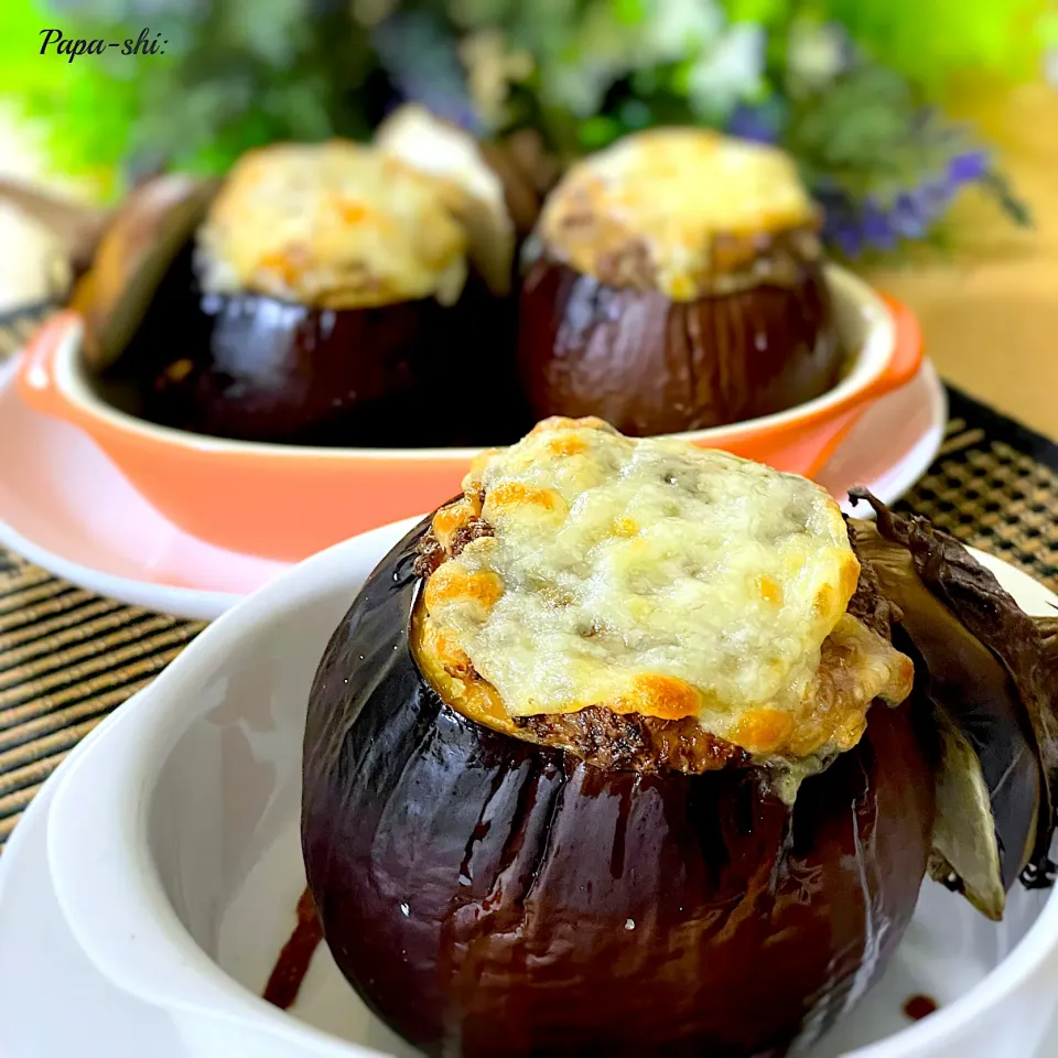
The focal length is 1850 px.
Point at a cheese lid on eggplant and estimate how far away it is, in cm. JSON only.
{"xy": [658, 591], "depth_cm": 26.4}
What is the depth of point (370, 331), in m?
0.397
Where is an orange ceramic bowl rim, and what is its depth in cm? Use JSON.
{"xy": [859, 390], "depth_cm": 38.2}
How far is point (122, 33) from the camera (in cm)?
50.3
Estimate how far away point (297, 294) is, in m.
0.395
